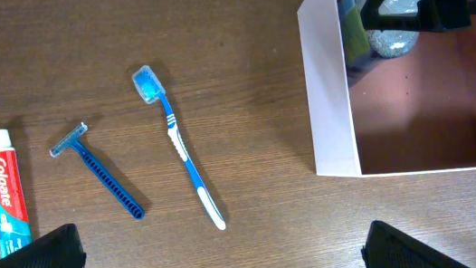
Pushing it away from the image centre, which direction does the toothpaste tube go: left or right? left
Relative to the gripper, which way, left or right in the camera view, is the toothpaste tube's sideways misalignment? left
